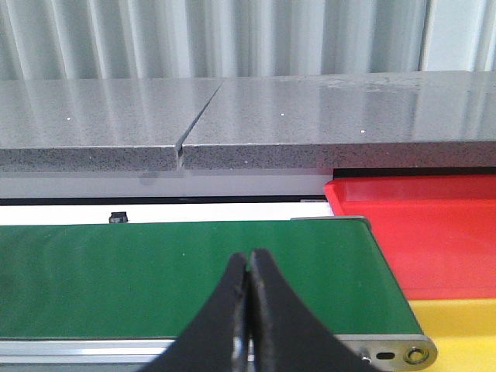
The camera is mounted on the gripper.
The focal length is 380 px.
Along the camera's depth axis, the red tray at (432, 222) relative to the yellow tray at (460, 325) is farther.
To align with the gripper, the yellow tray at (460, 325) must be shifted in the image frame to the left.
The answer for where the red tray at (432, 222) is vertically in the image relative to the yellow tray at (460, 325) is up.
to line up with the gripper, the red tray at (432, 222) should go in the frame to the left.
